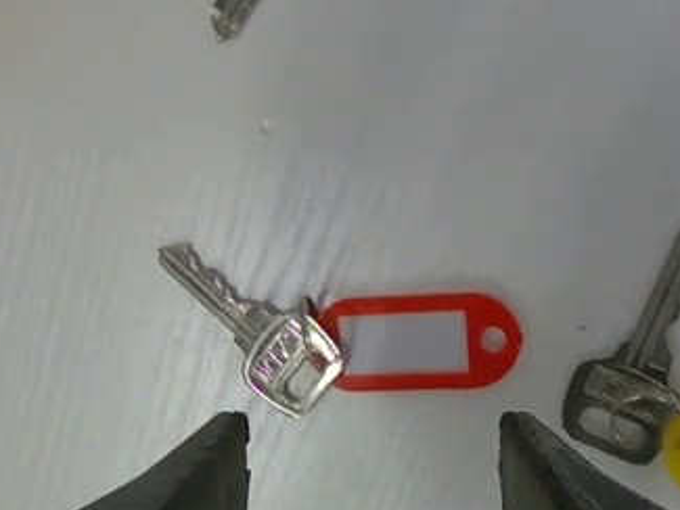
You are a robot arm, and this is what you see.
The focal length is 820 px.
- Is the red-tagged key @ 277,348 more than 10cm from where the picture was taken?
A) No B) Yes
- B)
- Is the surface at 306,15 more than 50cm from where the picture was taken?
A) Yes B) No
- B)
- Is the surface at 496,153 more than 8cm from where the picture was taken?
A) Yes B) No
- A)
- Is the surface at 461,164 more than 7cm from where the picture was taken?
A) Yes B) No
- A)
- Is the surface at 591,7 more than 32cm from where the picture was taken?
A) Yes B) No
- B)
- Is the surface at 616,187 more than 10cm from where the picture was taken?
A) No B) Yes
- B)
- What's the depth to the surface at 528,297?
A) 18.1cm B) 11.8cm C) 27.8cm
- A)
